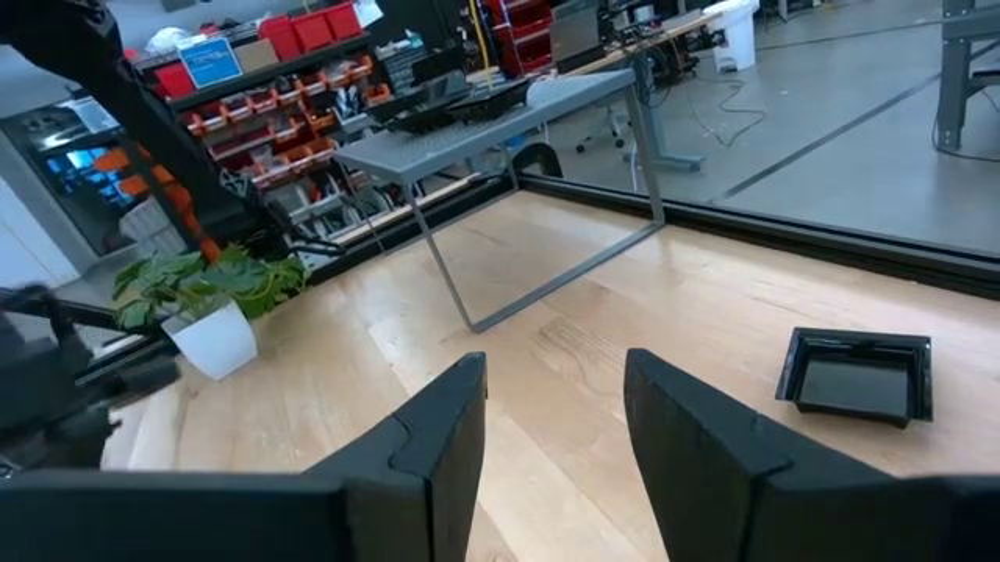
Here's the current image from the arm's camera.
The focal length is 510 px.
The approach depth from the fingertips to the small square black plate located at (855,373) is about 14 cm.
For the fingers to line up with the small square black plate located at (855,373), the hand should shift 18 cm right.
